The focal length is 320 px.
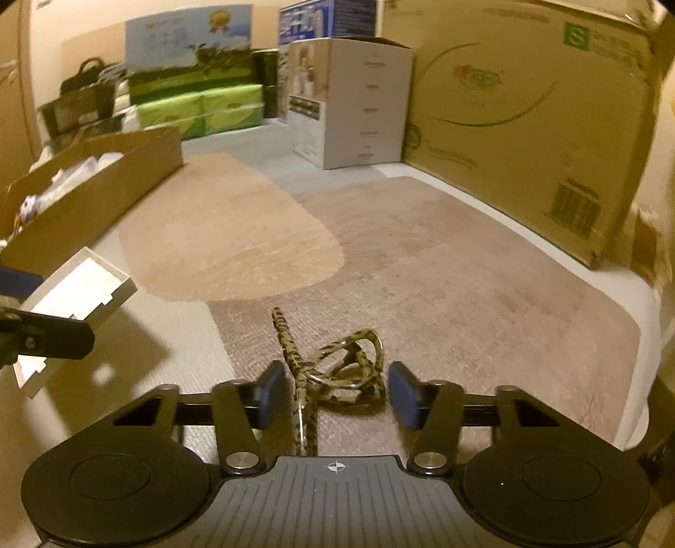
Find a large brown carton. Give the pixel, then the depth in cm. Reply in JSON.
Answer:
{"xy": [530, 115], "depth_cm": 26.9}

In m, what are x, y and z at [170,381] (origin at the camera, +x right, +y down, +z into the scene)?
(-0.092, 0.058, 0.152)

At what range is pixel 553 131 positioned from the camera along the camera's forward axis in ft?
0.834

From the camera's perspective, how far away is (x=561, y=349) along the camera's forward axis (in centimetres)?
18.3

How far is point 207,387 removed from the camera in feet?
0.502

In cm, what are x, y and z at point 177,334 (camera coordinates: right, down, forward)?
(-9.9, 3.7, 18.0)

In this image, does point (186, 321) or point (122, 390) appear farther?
point (186, 321)

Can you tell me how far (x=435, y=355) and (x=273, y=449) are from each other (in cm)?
10.9

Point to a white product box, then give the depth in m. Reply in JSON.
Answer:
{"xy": [358, 102], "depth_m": 0.371}

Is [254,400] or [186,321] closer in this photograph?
[254,400]

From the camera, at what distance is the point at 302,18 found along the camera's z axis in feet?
1.482

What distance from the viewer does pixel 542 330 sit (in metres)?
0.198

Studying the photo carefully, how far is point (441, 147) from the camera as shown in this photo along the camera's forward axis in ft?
1.287

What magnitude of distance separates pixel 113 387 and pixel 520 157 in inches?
16.48

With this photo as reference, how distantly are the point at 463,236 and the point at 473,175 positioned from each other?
12.4cm

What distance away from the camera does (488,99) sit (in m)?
0.303

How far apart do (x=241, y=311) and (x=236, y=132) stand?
1.664ft

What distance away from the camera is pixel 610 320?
0.204 metres

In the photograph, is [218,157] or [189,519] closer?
[189,519]
